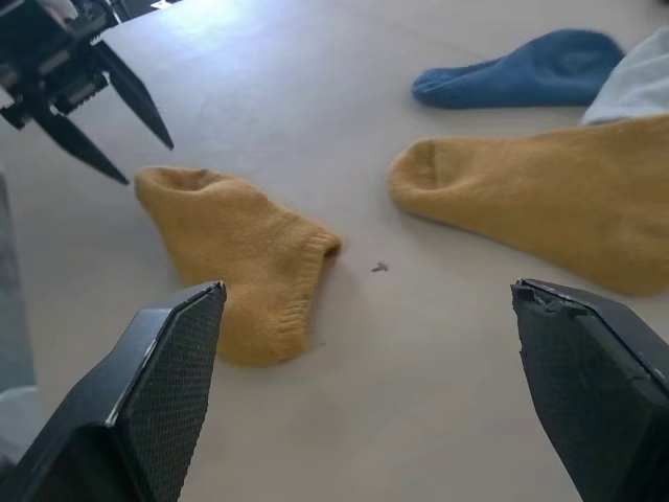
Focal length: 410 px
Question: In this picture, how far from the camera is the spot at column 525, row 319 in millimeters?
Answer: 92

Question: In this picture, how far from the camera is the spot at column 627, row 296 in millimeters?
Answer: 192

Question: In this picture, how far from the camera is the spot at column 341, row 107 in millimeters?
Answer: 335

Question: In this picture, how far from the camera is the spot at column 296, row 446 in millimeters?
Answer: 172

